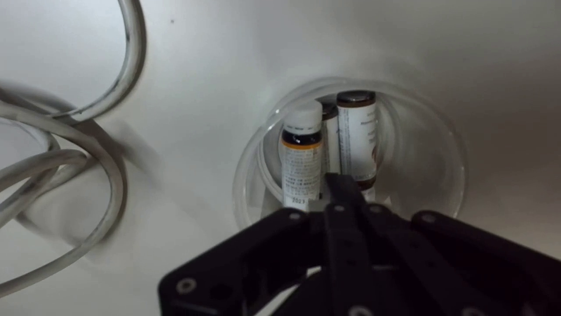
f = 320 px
The bottle seen at (302,171) and the point at (1,276): which one is nearer to the camera?
The bottle seen at (302,171) is closer.
The point at (49,175) and the point at (409,45): which one is nearer to the camera?
The point at (49,175) is closer.
Tell me if the point at (68,19) is beyond 37 centimeters from the camera.
no
